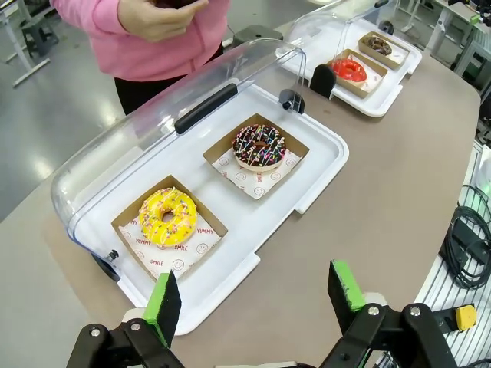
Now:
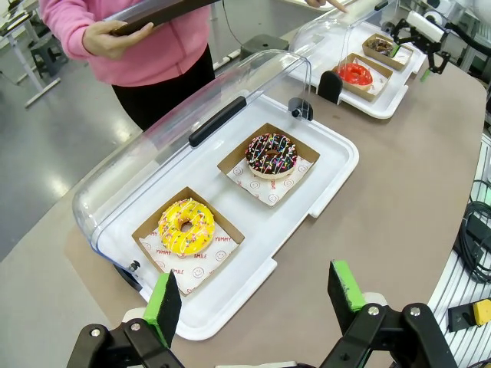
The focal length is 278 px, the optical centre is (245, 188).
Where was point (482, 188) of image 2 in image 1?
[470, 194]
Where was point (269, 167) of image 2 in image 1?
[256, 159]
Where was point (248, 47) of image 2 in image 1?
[240, 36]
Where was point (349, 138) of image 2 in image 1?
[339, 134]
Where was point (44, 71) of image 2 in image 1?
[34, 51]
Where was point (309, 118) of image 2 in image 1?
[300, 111]
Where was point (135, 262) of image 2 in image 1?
[113, 252]
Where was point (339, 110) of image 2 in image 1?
[331, 105]
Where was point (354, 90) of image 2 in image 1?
[347, 85]
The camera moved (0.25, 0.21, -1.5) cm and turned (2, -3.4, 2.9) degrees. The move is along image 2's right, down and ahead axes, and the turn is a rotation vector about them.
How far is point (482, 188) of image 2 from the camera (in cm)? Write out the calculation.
Same point in image 1: (470, 194)
Lens distortion: too large to triangulate
Depth by eye ≈ 62.8 cm
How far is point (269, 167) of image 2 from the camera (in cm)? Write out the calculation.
Same point in image 1: (256, 159)
Lens distortion: small
With the camera's turn undone = (256, 159) rotated by (-2, 3.4, -2.9) degrees = (271, 168)
Disparity in x = 271 − 269 = 2 px, too small to triangulate
Depth by eye ≈ 47.9 cm
